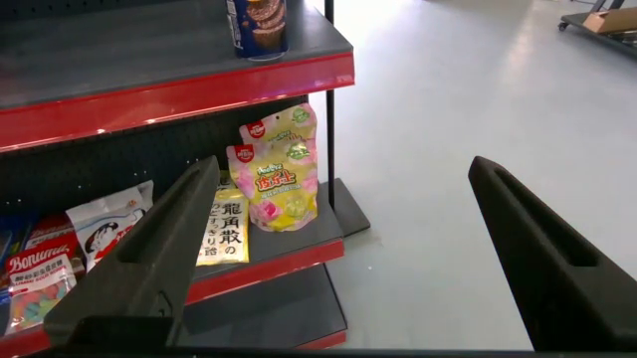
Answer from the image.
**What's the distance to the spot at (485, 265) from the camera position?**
roughly 1234 mm

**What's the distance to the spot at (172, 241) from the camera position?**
roughly 86 mm

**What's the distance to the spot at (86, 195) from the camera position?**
roughly 781 mm

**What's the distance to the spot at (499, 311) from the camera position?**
roughly 1120 mm

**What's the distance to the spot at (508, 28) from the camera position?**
roughly 2600 mm

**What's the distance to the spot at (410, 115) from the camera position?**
roughly 1824 mm

